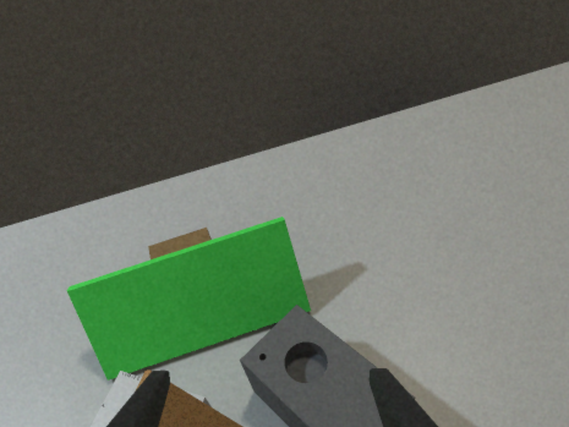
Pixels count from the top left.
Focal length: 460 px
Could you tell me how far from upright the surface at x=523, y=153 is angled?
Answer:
90 deg
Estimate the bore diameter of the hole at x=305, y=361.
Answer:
3 cm
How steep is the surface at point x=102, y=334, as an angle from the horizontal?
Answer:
58 deg
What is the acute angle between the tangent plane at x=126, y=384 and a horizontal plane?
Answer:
0 deg
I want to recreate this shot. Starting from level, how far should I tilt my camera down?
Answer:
48 deg
